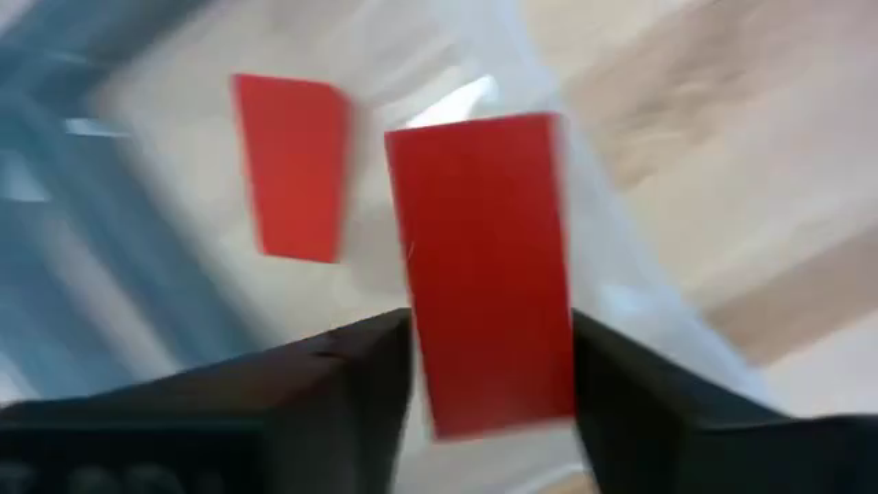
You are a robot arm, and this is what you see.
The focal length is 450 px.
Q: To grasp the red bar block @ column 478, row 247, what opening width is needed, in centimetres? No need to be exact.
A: 3 centimetres
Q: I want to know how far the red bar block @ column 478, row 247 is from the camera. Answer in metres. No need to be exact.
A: 0.08 metres
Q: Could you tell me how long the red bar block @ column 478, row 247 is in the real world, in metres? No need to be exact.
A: 0.06 metres
